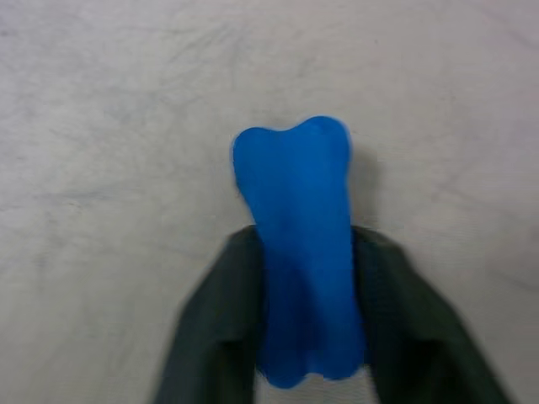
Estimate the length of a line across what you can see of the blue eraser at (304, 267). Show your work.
Real size ≈ 6.7 cm
Opposite edges: (288, 130), (317, 373)
Size in pixels = sqrt((317 - 288)^2 + (373 - 130)^2) = 245 px
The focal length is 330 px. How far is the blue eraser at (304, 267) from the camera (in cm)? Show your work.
Depth = focal length * real size / size in pixels = 330 * 6.7 / 245 = 9.0 cm
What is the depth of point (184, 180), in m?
0.12
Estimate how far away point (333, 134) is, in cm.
9.8
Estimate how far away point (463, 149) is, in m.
0.12
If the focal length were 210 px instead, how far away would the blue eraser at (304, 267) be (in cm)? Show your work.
Depth = focal length * real size / size in pixels = 210 * 6.7 / 245 = 5.7 cm
